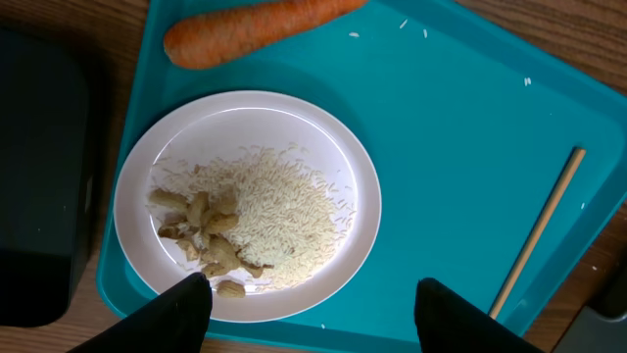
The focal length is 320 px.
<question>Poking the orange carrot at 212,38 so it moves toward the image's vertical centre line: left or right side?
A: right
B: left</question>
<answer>B</answer>
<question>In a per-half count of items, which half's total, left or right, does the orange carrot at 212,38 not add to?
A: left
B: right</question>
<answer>B</answer>
